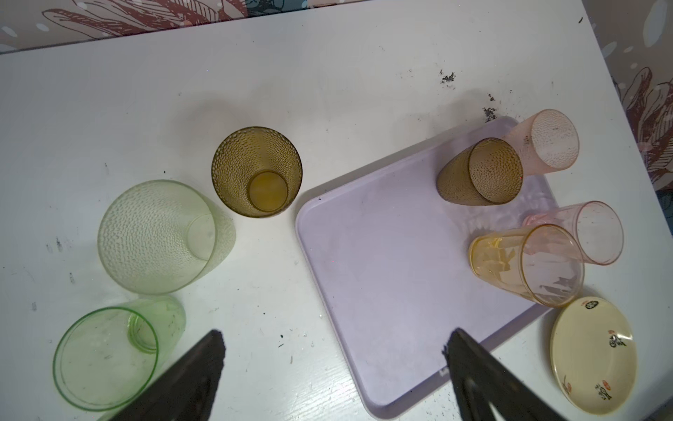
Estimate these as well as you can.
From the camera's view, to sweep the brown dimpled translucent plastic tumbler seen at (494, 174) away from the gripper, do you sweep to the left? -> No.
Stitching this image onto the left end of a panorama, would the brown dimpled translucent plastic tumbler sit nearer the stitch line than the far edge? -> Yes.
